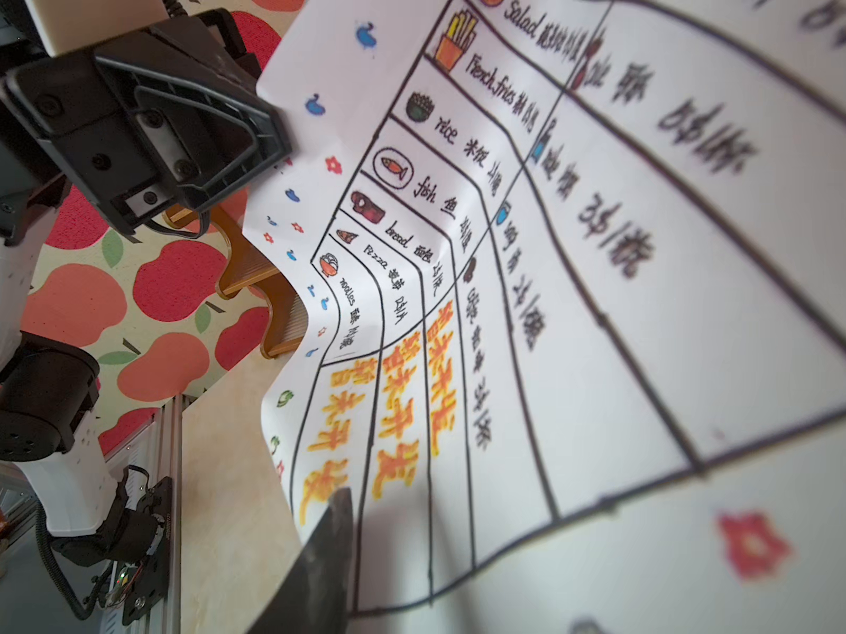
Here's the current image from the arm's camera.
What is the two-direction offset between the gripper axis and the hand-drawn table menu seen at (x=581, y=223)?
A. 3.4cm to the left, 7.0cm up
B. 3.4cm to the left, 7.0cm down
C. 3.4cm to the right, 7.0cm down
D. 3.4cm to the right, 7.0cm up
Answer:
D
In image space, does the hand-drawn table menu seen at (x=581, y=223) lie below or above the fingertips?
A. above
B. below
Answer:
A
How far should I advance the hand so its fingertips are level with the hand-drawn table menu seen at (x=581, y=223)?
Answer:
0.7cm
